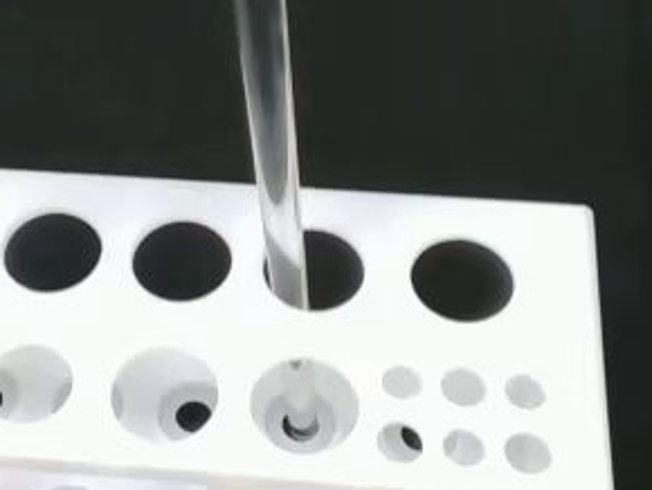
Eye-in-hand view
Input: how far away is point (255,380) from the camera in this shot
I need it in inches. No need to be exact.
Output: approx. 11 inches
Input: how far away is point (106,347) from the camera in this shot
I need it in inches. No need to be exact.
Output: approx. 11 inches
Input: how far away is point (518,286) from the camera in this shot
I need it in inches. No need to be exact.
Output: approx. 12 inches
